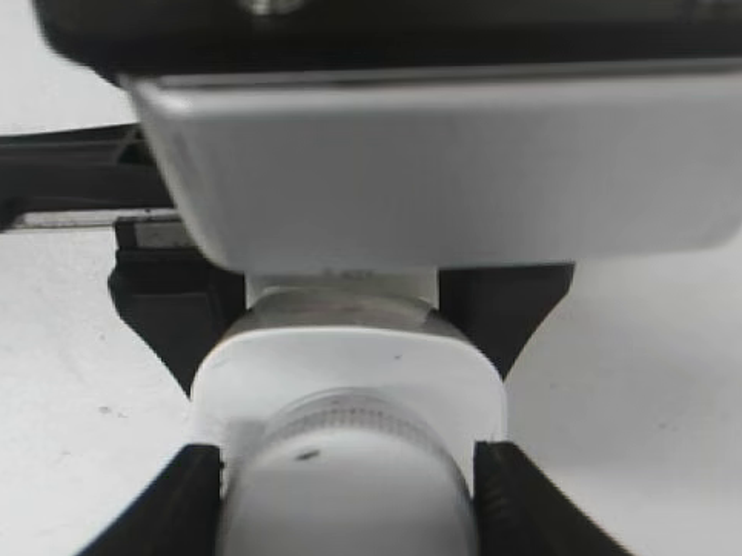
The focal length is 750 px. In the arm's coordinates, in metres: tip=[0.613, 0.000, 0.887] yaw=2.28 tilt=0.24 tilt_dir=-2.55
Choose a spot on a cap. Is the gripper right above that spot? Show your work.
Cap: at (341, 530)
Going straight down, the gripper lands at: (349, 498)
Error right in the picture ≈ -0.002 m
Error up in the picture ≈ 0.003 m
Picture right, in the arm's axes = (cos(yaw), sin(yaw)) = (cos(2.28), sin(2.28)) = (-0.651, 0.759)
Picture up, in the arm's axes = (-sin(yaw), cos(yaw)) = (-0.759, -0.651)
Move = error right * picture right + error up * picture up = -0.002 * (-0.651, 0.759) + 0.003 * (-0.759, -0.651) = (-0.001, -0.003) m
New position = tip + move = (0.613, 0.000) + (-0.001, -0.003) = (0.612, -0.003) m
Length of the move = sqrt((-0.001)^2 + (-0.003)^2) = 0.003 m
Lined up (within 0.02 m)? 0.003 < 0.02, so yes
